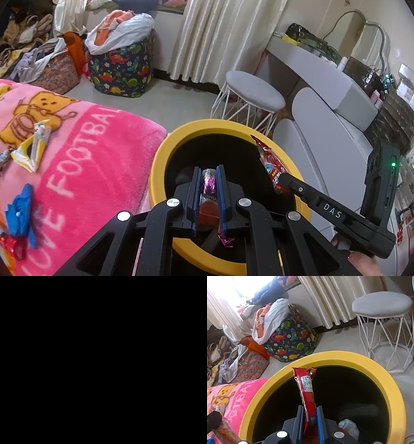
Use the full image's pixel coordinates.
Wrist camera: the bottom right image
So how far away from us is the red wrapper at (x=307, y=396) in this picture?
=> Roughly 0.125 m.
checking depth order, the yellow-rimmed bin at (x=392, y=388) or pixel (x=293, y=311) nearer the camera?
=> The yellow-rimmed bin at (x=392, y=388).
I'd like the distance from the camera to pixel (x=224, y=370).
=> Roughly 1.248 m.
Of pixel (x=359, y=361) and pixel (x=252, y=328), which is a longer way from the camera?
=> Pixel (x=252, y=328).
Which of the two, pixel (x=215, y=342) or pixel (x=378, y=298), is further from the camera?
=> Pixel (x=215, y=342).
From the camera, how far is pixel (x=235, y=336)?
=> Roughly 1.593 m.
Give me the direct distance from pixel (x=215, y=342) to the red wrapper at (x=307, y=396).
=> Roughly 1.948 m.
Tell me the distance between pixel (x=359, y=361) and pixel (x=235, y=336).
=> Roughly 1.851 m.
